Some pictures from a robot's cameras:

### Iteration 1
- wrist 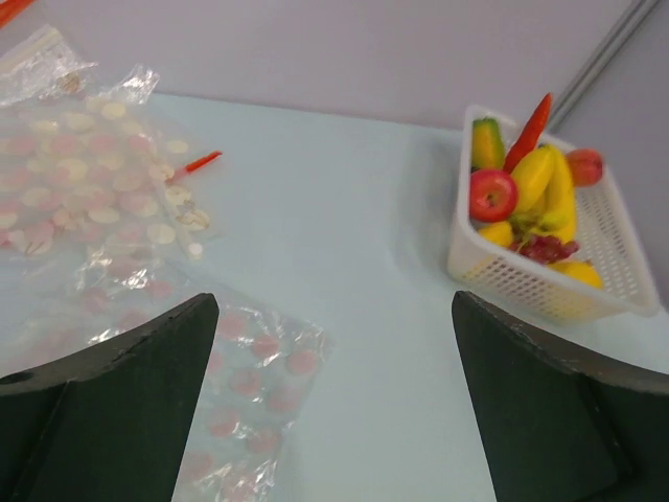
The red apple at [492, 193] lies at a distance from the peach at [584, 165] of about 19.9 centimetres.

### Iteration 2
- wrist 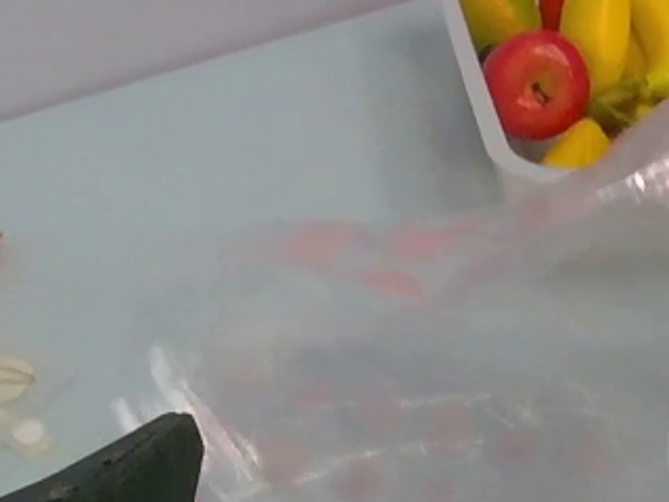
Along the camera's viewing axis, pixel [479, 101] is 49.7 centimetres out.
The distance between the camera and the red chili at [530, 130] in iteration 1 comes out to 63.6 centimetres.
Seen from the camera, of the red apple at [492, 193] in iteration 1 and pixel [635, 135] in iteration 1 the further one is pixel [635, 135] in iteration 1.

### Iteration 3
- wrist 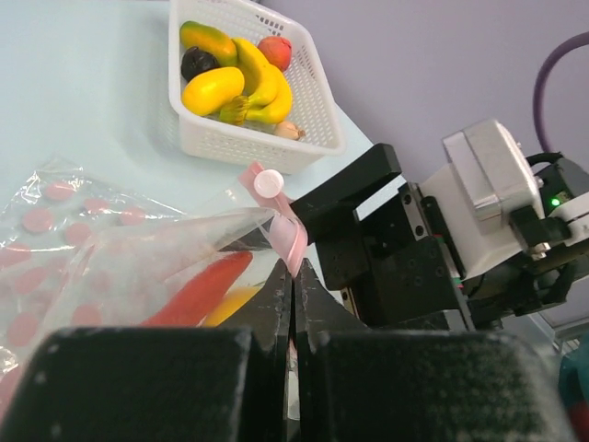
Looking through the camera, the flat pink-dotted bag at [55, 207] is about 38.5 centimetres away.
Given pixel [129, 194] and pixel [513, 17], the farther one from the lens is pixel [513, 17].
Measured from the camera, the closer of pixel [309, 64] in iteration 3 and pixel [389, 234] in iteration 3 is pixel [389, 234] in iteration 3.
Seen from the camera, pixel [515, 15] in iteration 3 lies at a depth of 57.7 centimetres.
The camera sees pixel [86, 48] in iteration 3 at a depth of 52.9 centimetres.
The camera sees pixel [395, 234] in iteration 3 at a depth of 20.3 centimetres.
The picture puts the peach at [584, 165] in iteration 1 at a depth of 62.6 centimetres.
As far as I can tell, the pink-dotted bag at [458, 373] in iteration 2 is 46.4 centimetres from the camera.
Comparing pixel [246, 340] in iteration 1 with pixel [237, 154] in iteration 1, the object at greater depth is pixel [237, 154] in iteration 1.
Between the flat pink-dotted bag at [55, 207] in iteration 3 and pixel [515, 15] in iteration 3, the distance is 71.6 centimetres.
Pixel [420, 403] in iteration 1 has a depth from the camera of 40.3 centimetres.
